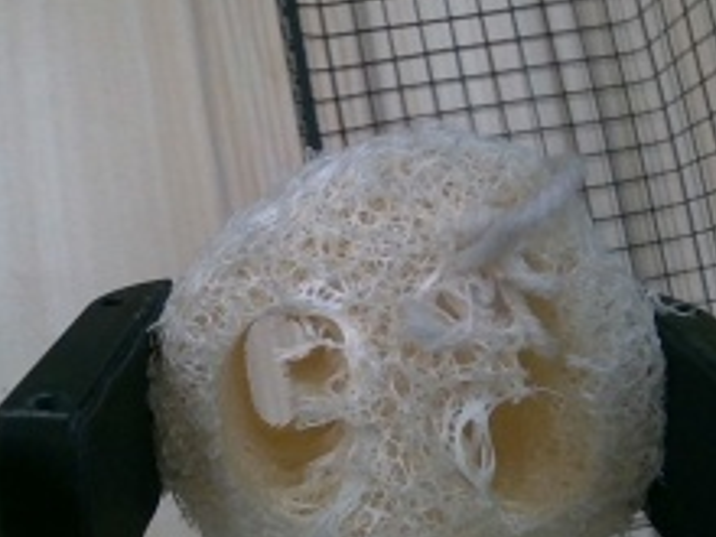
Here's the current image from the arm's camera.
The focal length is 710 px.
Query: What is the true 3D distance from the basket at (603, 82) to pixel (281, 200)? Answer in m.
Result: Roughly 0.250 m
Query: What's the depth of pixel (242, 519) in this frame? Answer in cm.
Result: Roughly 7.5 cm
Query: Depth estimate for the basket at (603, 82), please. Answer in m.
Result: Roughly 0.290 m
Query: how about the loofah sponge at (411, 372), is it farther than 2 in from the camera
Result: Yep
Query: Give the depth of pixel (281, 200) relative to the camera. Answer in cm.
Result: Roughly 7.4 cm
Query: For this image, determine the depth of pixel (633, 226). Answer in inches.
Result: Roughly 11.2 in
